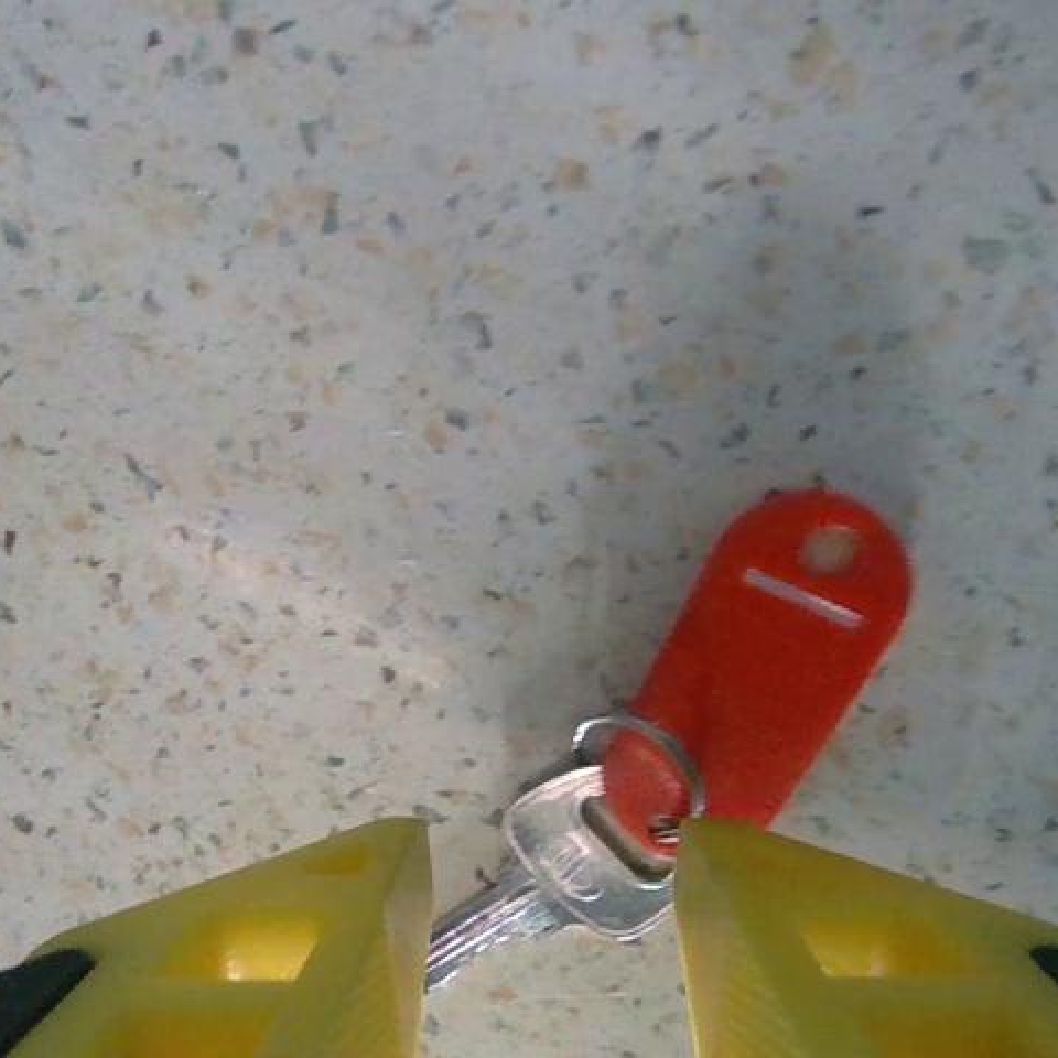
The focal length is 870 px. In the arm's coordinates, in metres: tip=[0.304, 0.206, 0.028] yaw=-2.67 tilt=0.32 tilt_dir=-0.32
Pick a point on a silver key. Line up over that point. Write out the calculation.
Silver key: pixel (569, 867)
Spot straight below the gripper: (579, 784)
Offset right in the image ≈ -0.001 m
Offset up in the image ≈ -0.014 m
Image right, in the arm's axes = (cos(yaw), sin(yaw)) = (cos(-2.67), sin(-2.67)) = (-0.891, -0.454)
Image up, in the arm's axes = (-sin(yaw), cos(yaw)) = (0.454, -0.891)
Move = offset right * image right + offset up * image up = -0.001 * (-0.891, -0.454) + (-0.014) * (0.454, -0.891) = (-0.005, 0.013) m
Goal = tip + move = (0.304, 0.206) + (-0.005, 0.013) = (0.299, 0.219) m
Length of the move = sqrt((-0.005)^2 + 0.013^2) = 0.014 m
Lined up already (within 0.02 m)? 0.014 < 0.02, so yes
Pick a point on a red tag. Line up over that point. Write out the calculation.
Red tag: pixel (768, 649)
Spot straight below the gripper: (579, 784)
Offset right in the image ≈ 0.022 m
Offset up in the image ≈ 0.021 m
Image right, in the arm's axes = (cos(yaw), sin(yaw)) = (cos(-2.67), sin(-2.67)) = (-0.891, -0.454)
Image up, in the arm's axes = (-sin(yaw), cos(yaw)) = (0.454, -0.891)
Move = offset right * image right + offset up * image up = 0.022 * (-0.891, -0.454) + 0.021 * (0.454, -0.891) = (-0.010, -0.029) m
Goal = tip + move = (0.304, 0.206) + (-0.010, -0.029) = (0.294, 0.177) m
Length of the move = sqrt((-0.010)^2 + (-0.029)^2) = 0.031 m
Lined up already (within 0.02 m)? 0.031 >= 0.02, so no
